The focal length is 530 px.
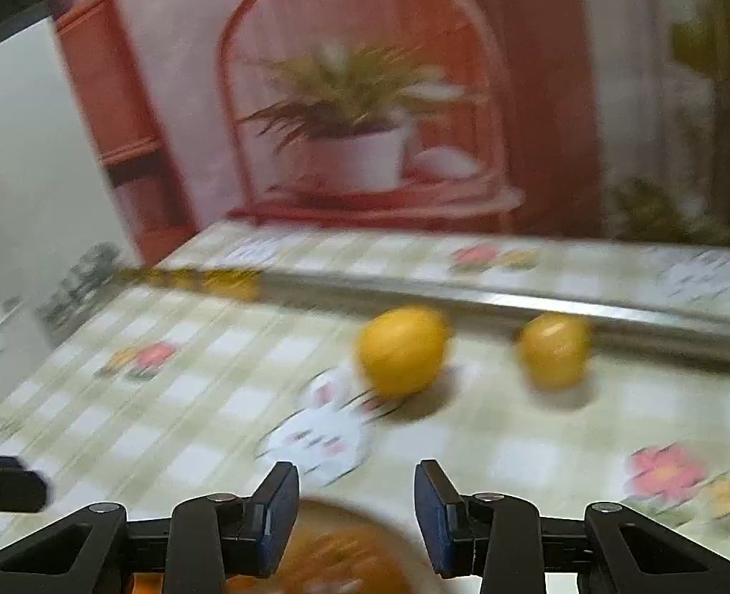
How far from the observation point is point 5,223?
1258 millimetres

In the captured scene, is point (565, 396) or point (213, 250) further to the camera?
point (213, 250)

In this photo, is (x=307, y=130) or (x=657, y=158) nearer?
(x=657, y=158)

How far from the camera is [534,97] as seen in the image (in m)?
0.609

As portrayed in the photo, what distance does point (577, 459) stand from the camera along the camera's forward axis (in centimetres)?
27.1

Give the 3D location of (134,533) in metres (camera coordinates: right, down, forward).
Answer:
(-0.040, 0.040, 0.079)

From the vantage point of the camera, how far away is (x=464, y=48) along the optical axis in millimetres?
607

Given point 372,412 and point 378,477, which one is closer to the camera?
point 378,477

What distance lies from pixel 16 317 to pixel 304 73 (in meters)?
0.950

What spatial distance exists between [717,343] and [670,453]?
8.6 cm

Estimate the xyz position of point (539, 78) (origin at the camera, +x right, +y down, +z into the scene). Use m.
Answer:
(0.210, -0.268, 0.594)

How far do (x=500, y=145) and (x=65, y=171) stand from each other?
1.120m

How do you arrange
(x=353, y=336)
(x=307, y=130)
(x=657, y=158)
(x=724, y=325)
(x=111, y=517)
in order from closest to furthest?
1. (x=111, y=517)
2. (x=724, y=325)
3. (x=353, y=336)
4. (x=657, y=158)
5. (x=307, y=130)

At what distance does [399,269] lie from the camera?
500mm

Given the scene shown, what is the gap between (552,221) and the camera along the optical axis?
69.0 centimetres

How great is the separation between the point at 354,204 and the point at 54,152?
3.082 feet

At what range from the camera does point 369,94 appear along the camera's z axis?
688 millimetres

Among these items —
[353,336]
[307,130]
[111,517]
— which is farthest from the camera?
[307,130]

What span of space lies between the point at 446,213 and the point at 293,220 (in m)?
0.251

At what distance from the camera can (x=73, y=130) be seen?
1194 mm

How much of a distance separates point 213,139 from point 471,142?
0.406m

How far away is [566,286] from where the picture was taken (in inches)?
16.42

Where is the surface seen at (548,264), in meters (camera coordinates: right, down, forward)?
(0.161, -0.030, 0.454)
